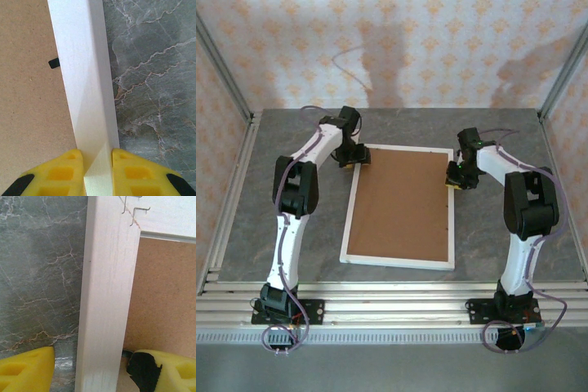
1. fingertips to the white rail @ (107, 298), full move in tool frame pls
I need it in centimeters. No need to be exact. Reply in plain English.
Relative to the jaws and in their own frame, the white rail @ (107, 298) is 0 centimetres to the right, 4 centimetres up and 1 centimetre back.
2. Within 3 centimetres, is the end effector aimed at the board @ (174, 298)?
No.
